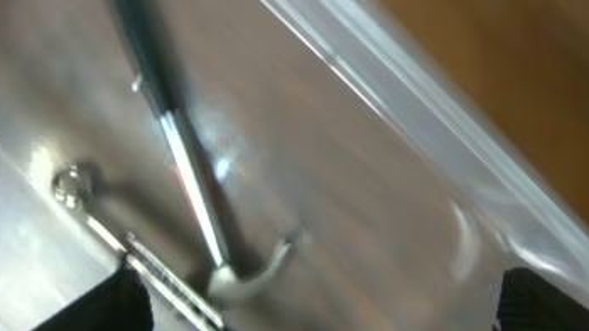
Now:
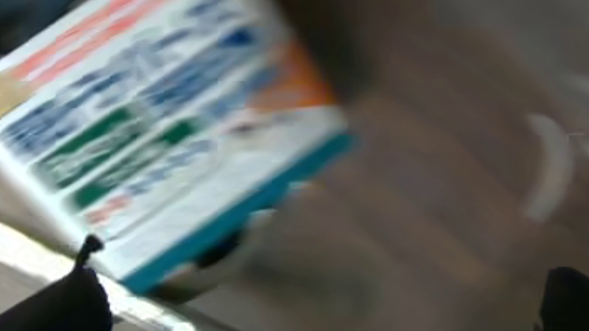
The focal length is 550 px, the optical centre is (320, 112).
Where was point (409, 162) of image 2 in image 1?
[374, 228]
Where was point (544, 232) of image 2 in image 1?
[463, 291]
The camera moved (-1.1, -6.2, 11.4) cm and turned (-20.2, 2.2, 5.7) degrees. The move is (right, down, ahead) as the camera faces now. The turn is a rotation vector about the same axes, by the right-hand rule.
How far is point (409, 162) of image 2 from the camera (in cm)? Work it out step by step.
Match in image 1: (374, 228)
Lens distortion: small
Corrected for the turn = (374, 228) rotated by (20.2, -2.2, -5.7) degrees = (354, 27)
Parallax in y = 27 − 162 = -135 px
Pixels from centre = 27 − 112 = -85 px
Depth = (focal length × move down − pixels from centre × move ahead) ÷ parallax = (550 × (-6.2) − (-85) × 11.4) ÷ (-135) = (-3410 − (-969)) ÷ (-135) = -2441 ÷ (-135) = 18.1 cm
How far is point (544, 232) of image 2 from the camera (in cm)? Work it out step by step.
Match in image 1: (463, 291)
Lens distortion: small
Corrected for the turn = (463, 291) rotated by (20.2, -2.2, -5.7) degrees = (441, 78)
Parallax in y = 78 − 232 = -154 px
Pixels from centre = 78 − 112 = -34 px
Depth = (focal length × move down − pixels from centre × move ahead) ÷ parallax = (550 × (-6.2) − (-34) × 11.4) ÷ (-154) = (-3410 − (-387.6)) ÷ (-154) = -3022.4 ÷ (-154) = 19.6 cm
